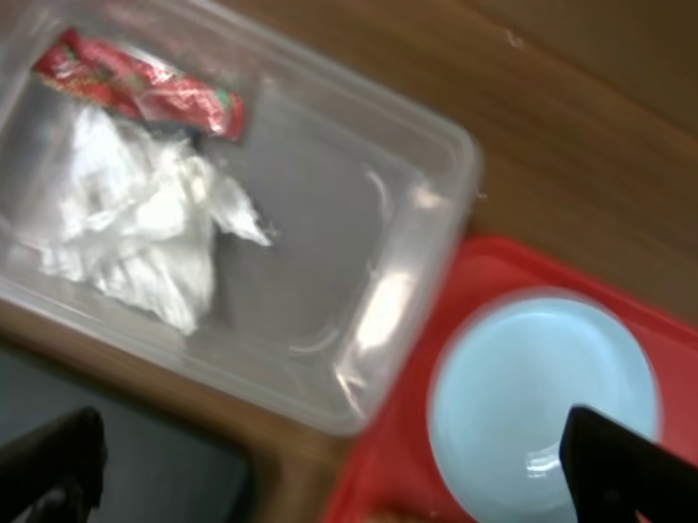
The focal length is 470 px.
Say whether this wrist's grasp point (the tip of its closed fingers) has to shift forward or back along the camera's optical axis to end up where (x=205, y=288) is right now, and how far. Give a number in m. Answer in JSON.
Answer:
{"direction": "forward", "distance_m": 0.232}

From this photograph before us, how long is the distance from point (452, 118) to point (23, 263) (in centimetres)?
33.6

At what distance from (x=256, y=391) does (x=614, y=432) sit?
0.985ft

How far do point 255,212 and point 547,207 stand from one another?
233 mm

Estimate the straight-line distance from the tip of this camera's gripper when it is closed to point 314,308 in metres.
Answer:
0.259

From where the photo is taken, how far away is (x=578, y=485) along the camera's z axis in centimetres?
9.0

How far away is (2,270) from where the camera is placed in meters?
0.322

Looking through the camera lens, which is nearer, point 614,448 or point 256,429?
point 614,448

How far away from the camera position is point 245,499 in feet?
1.131

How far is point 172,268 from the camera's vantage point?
0.322m

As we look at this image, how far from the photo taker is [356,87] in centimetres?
26.3

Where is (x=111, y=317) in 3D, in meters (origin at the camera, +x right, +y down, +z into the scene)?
(-0.171, 0.040, 0.334)

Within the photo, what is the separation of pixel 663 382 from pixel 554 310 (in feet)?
0.400

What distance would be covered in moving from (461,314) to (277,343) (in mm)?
144

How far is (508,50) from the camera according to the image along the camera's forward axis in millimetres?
382

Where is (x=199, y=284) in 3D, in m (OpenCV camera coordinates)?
(-0.104, 0.016, 0.326)

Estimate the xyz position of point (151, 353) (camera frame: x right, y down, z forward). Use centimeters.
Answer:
(-14.4, 6.7, 33.9)

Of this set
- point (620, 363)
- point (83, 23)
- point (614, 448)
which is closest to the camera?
point (614, 448)

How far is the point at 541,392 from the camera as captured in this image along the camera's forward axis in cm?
37.5

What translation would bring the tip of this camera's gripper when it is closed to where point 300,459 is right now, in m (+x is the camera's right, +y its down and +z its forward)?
(-0.034, 0.116, 0.260)

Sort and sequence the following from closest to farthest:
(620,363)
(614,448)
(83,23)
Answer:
1. (614,448)
2. (83,23)
3. (620,363)

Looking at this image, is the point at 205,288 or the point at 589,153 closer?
the point at 205,288

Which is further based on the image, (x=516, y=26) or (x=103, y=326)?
(x=516, y=26)

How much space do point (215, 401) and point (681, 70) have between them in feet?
1.534

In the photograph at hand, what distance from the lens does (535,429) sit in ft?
1.228

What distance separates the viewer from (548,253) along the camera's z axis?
38.4 centimetres

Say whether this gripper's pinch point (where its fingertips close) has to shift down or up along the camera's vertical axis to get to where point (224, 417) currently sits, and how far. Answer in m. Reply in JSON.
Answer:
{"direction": "down", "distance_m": 0.082}
